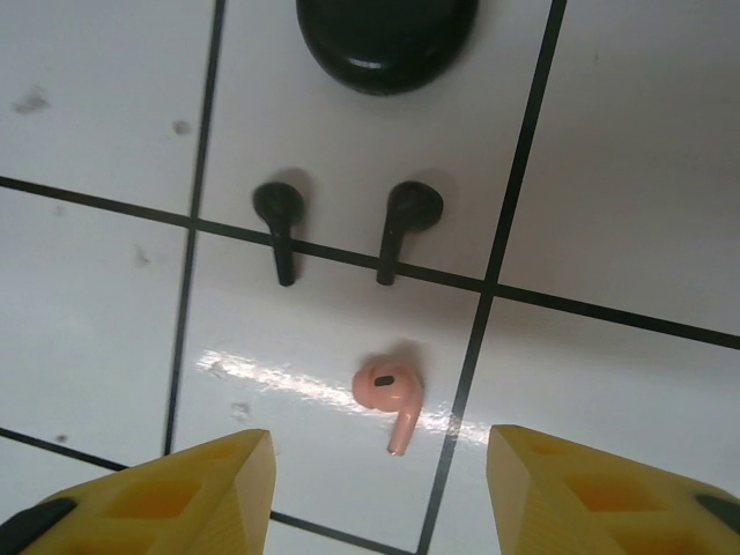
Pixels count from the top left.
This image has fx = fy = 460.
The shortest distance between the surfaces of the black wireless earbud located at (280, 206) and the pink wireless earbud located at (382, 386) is 35mm.
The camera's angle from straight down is 13 degrees.
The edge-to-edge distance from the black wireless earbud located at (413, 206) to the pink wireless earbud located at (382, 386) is 24mm.
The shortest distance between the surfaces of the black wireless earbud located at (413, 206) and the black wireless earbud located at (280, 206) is 26mm.
